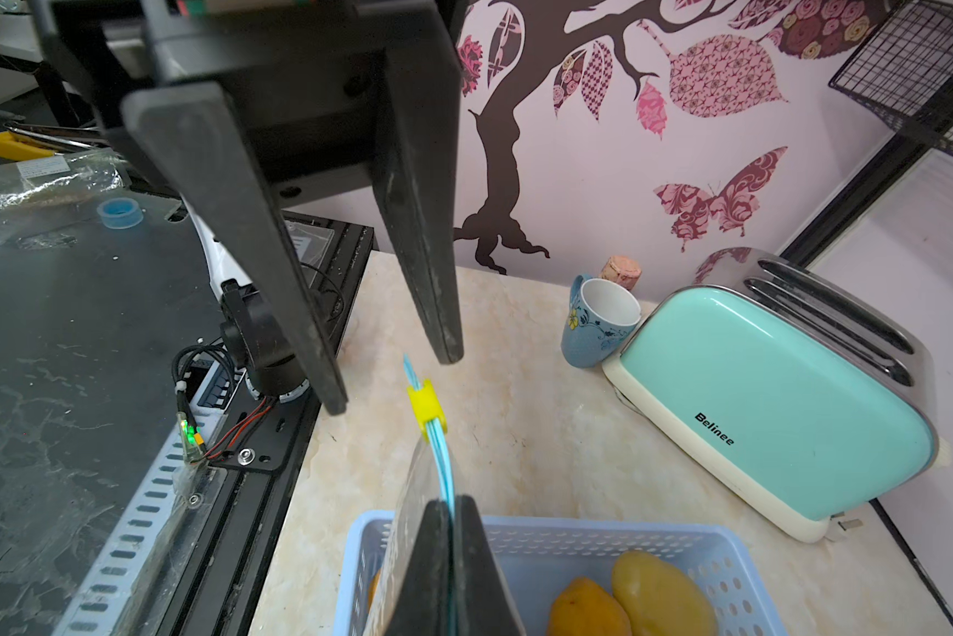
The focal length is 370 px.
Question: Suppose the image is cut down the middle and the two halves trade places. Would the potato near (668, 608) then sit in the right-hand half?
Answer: no

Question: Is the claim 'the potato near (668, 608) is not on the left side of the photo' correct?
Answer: yes

